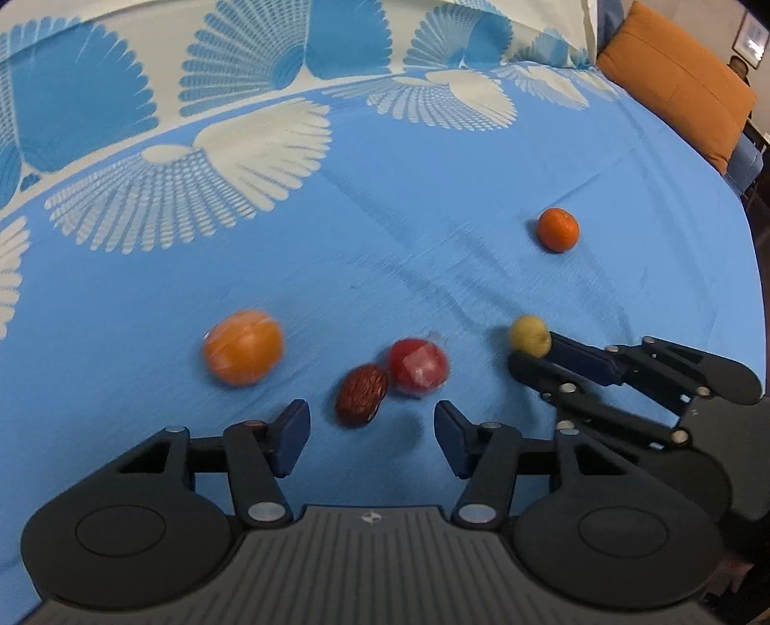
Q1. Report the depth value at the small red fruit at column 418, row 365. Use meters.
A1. About 0.172 meters.

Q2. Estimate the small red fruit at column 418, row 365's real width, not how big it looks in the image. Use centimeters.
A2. About 2.9 centimeters.

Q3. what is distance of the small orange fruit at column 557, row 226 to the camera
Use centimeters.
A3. About 24.6 centimeters.

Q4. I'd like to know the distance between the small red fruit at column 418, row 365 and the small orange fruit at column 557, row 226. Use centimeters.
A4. About 17.0 centimeters.

